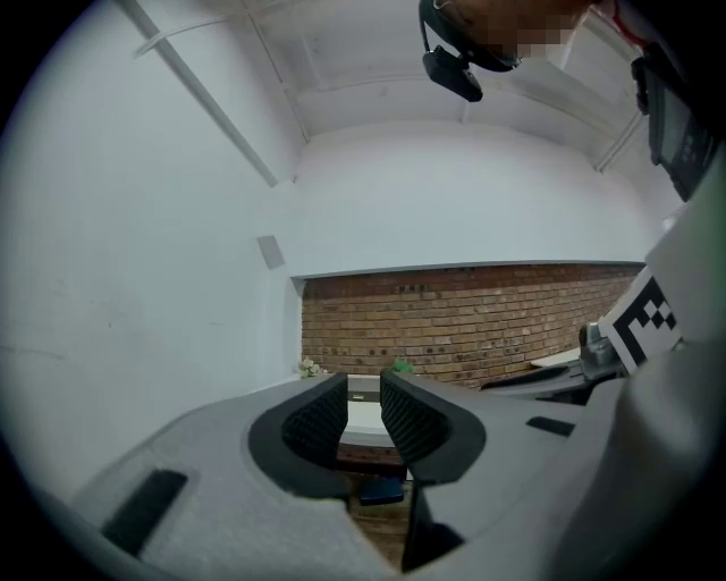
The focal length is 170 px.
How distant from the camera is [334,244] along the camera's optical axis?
3.681 ft

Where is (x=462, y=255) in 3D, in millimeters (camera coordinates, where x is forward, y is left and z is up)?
(963, -608, 208)

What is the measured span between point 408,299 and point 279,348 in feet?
2.913

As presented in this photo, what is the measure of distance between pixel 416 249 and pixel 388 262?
0.198 m

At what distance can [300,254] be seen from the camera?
1.151 m

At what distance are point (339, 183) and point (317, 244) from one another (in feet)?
1.882

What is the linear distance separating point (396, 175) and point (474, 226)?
27.64 inches

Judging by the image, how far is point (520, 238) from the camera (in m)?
0.914

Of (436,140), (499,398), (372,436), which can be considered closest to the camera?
(499,398)

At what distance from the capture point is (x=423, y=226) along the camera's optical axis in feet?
3.421

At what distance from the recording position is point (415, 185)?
112.7cm

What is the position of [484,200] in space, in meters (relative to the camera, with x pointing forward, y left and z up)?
(1.014, -0.884, 0.653)

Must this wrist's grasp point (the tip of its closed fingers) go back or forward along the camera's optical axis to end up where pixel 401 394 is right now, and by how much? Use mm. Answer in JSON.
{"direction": "back", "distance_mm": 24}

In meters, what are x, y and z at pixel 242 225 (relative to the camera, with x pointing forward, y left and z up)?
(0.873, 0.736, 0.390)

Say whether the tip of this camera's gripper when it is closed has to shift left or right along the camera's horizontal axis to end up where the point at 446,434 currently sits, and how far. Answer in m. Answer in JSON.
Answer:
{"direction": "right", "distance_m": 0.023}

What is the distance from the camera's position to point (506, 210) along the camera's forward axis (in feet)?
3.183

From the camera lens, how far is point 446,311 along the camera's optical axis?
1.050 meters

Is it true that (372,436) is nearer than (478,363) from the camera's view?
Yes

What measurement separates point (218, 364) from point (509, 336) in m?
1.722

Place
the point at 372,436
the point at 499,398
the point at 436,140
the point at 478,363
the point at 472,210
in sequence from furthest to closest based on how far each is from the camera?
the point at 436,140
the point at 472,210
the point at 478,363
the point at 372,436
the point at 499,398

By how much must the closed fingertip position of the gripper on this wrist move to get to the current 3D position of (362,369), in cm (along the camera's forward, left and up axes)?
(94.3, 1.7, -46.8)

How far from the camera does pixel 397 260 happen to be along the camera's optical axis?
102.5 centimetres

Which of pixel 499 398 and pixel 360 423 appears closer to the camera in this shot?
pixel 499 398

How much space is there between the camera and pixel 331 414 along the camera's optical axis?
0.085 m

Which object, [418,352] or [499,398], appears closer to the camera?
[499,398]

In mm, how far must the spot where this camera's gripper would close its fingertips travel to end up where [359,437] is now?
536

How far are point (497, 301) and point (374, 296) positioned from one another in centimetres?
85.5
